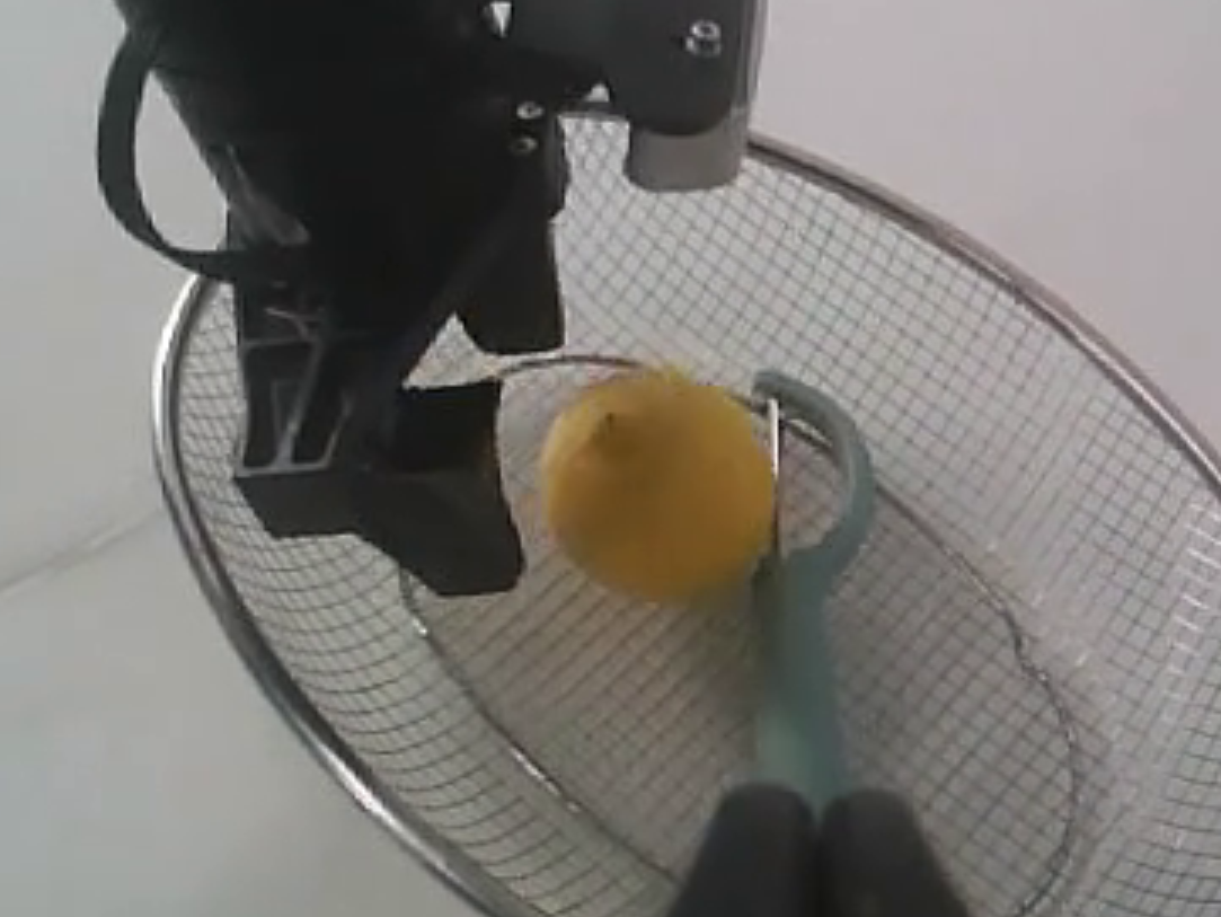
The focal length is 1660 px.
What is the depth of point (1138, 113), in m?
0.59
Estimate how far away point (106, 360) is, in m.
0.49
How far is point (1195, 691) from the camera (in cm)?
42.0
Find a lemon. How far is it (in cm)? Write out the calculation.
Location: (657, 482)
Edge pixels: (657, 370), (657, 600)
Span in the image = 600 - 370 = 230 px
Actual span: about 5.8 cm
Distance = focal length * actual span / span in the image = 1660 * 5.8 / 230 = 41.9 cm
